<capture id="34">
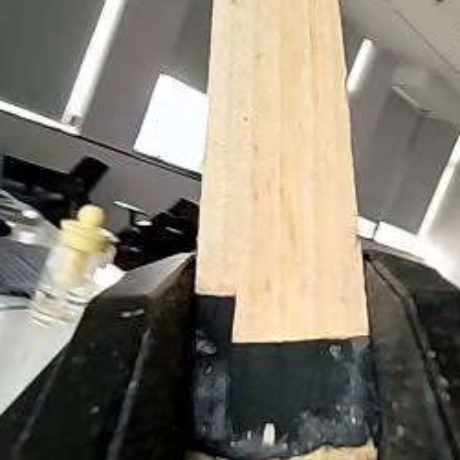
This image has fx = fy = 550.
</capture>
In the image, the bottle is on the left.
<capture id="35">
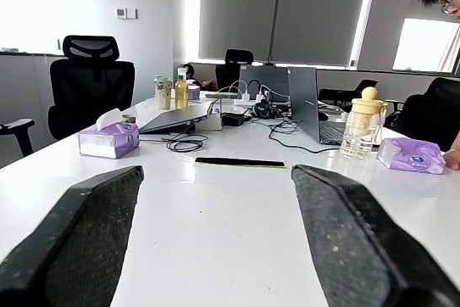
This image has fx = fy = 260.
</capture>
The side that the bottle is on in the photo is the right.
